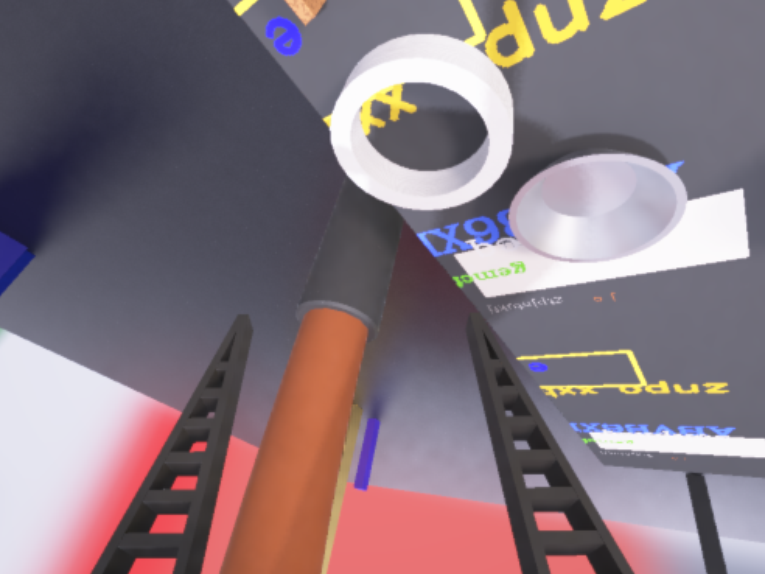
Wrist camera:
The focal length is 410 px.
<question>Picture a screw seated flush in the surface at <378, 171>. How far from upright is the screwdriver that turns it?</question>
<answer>around 89°</answer>
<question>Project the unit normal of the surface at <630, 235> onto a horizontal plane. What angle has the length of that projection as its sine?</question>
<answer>around 58°</answer>
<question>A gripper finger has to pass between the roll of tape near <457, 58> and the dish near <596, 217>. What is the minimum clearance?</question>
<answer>around 14 mm</answer>
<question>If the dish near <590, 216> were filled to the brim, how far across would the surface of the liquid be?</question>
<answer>around 78 mm</answer>
